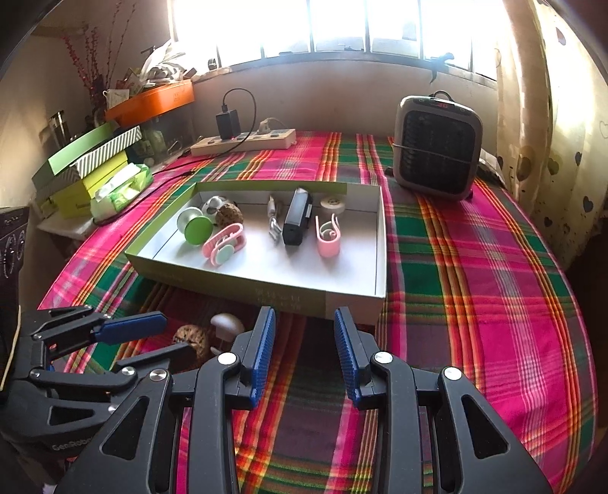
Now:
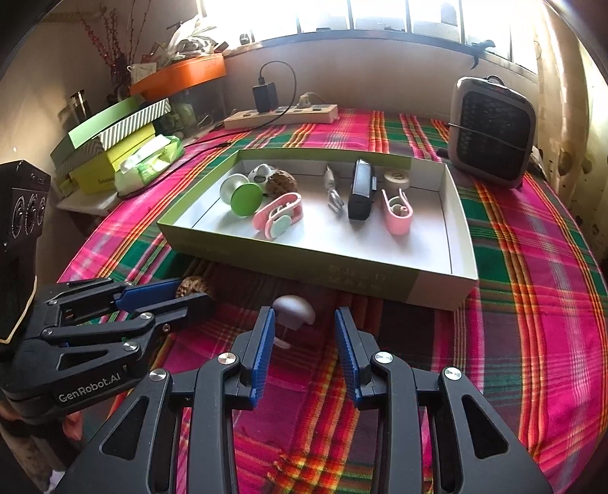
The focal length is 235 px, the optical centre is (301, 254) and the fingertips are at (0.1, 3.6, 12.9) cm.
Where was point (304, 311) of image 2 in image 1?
[235, 326]
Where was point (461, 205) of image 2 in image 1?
[384, 226]
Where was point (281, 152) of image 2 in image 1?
[232, 185]
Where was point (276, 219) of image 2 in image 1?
[220, 248]
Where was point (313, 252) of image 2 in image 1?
[243, 279]
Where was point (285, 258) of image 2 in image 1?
[225, 283]
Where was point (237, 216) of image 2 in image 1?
[191, 245]
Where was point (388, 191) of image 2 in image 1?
[322, 217]
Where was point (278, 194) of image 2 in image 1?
[225, 225]
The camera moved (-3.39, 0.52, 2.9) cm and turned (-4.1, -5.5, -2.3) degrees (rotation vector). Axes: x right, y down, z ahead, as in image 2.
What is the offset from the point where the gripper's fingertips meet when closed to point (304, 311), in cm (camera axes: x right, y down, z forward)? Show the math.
Match in image 1: (235, 326)
Lens distortion: too large to triangulate
Depth ≈ 12.6 cm
Right of the camera = (x - centre x) · depth / focal length = (304 - 301) · 12.6 / 235 = 0.2 cm
Down from the camera = (y - centre y) · depth / focal length = (311 - 254) · 12.6 / 235 = 3.1 cm
Offset = (right, down, depth) - fingertips = (0.2, 3.1, 12.6) - (0.1, 3.6, 12.9) = (0.1, -0.5, -0.3) cm
Between the fingers? yes
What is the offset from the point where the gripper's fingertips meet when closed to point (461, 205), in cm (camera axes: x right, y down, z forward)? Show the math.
Match in image 1: (384, 226)
Lens distortion: too large to triangulate
Depth ≈ 14.5 cm
Right of the camera ≈ 12.1 cm
Down from the camera ≈ -3.7 cm
Offset = (right, down, depth) - fingertips = (12.1, -3.7, 14.5) - (0.1, 3.6, 12.9) = (12.0, -7.3, 1.6) cm
Between the fingers? no
